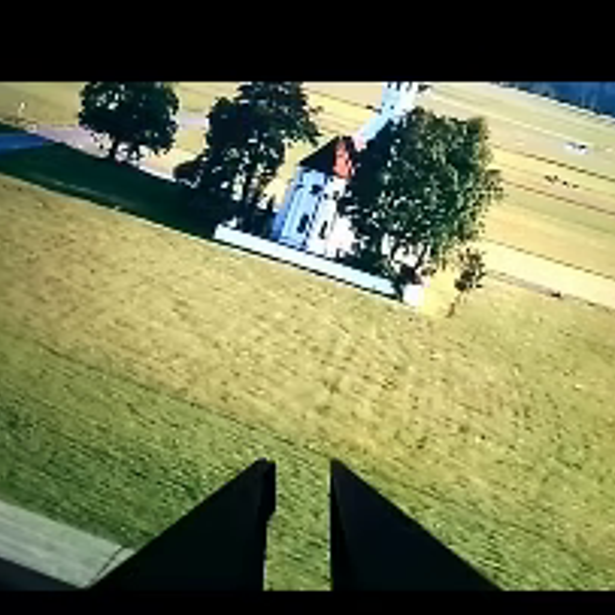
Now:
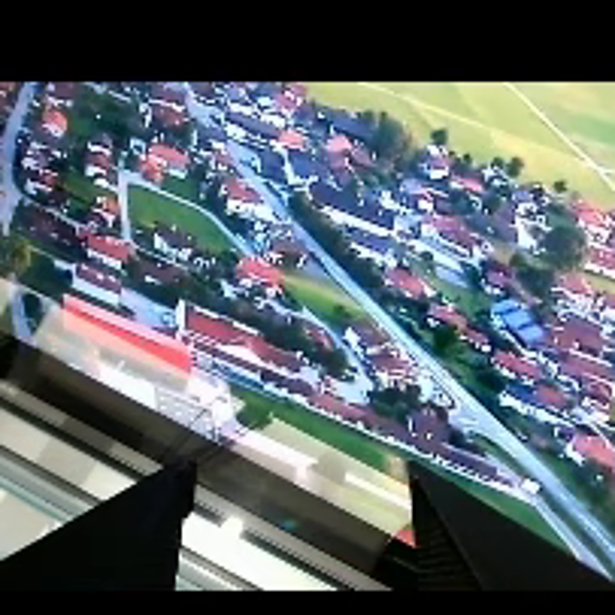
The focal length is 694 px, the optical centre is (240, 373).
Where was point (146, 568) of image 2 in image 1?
on the gripper
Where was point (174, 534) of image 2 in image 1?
on the gripper
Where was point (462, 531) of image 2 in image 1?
on the gripper
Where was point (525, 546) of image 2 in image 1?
on the gripper
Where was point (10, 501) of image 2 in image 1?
out of view
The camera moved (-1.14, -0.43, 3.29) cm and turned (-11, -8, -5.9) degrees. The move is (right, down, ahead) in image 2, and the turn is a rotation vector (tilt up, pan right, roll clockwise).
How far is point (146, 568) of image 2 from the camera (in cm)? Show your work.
Same point in image 1: it moves with the camera, so can't triangulate
Depth ≈ 13.2 cm
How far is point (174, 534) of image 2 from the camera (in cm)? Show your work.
Same point in image 1: it moves with the camera, so can't triangulate
Depth ≈ 15.0 cm
